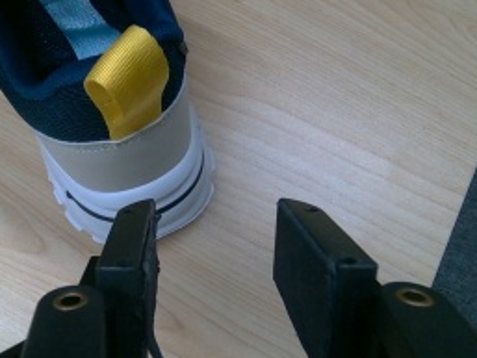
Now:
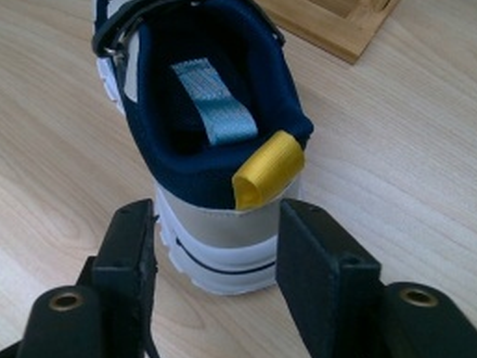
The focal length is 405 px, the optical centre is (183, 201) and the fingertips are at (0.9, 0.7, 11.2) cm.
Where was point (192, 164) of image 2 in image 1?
[47, 86]
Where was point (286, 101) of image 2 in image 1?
[159, 15]
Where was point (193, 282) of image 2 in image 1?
[94, 239]
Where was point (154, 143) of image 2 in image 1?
[11, 74]
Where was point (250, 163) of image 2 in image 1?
[100, 64]
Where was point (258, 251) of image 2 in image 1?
[155, 189]
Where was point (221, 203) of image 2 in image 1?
[93, 131]
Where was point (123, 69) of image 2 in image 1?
out of view
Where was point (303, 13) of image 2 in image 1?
out of view
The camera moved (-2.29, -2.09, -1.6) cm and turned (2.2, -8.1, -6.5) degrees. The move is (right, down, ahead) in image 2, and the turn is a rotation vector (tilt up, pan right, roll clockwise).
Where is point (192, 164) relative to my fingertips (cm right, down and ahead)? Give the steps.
Match in image 1: (47, 86)
Lens distortion: small
Without the rotation = (47, 86) rotated by (-2.2, 8.1, 6.5) degrees = (121, 95)
Disparity in x = 121 - 192 = -71 px
Pixels from centre = 121 - 183 = -62 px
Depth = (focal length * move right - pixels from centre * move ahead) / disparity = (405 * (-2.29) - (-62) * (-1.6)) / (-71) = (-927.45 - 99.2) / (-71) = -1026.65 / (-71) = 14.5 cm
Right of the camera = (x - centre x) * depth / focal length = (192 - 183) * 14.5 / 405 = 0.3 cm
Down from the camera = (y - centre y) * depth / focal length = (164 - 201) * 14.5 / 405 = -1.3 cm
From the fingertips = (right, down, depth) - fingertips = (0.3, -1.3, 14.5) - (0.9, 0.7, 11.2) = (-0.6, -2.0, 3.3) cm
Would the fingertips close on that exact spot? no
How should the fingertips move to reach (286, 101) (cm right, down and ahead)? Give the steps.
Match in image 1: (159, 15)
Lens distortion: small
Without the rotation = (159, 15) rotated by (-2.2, 8.1, 6.5) degrees = (236, 34)
Disparity in y = 34 - 101 = -67 px
Pixels from centre = 34 - 201 = -167 px
Depth = (focal length * move down - pixels from centre * move ahead) / disparity = (405 * (-2.09) - (-167) * (-1.6)) / (-67) = (-846.45 - 267.2) / (-67) = -1113.65 / (-67) = 16.6 cm
Right of the camera = (x - centre x) * depth / focal length = (286 - 183) * 16.6 / 405 = 4.2 cm
Down from the camera = (y - centre y) * depth / focal length = (101 - 201) * 16.6 / 405 = -4.1 cm
From the fingertips = (right, down, depth) - fingertips = (4.2, -4.1, 16.6) - (0.9, 0.7, 11.2) = (3.3, -4.8, 5.4) cm
Would the fingertips close on that exact spot? no
